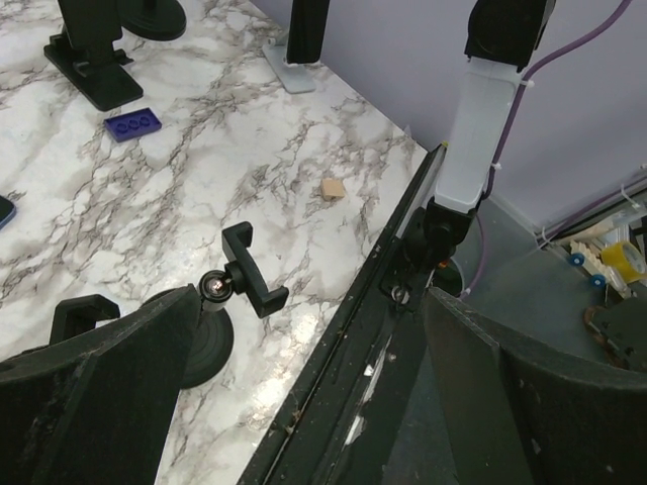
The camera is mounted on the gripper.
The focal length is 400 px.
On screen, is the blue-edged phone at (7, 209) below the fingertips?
No.
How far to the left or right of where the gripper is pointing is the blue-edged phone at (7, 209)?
Probably 33.1 cm left.
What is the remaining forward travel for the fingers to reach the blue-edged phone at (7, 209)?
The blue-edged phone at (7, 209) is 21.6 cm ahead.
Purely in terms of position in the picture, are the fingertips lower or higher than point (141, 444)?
In the picture, the fingertips appear higher than point (141, 444).
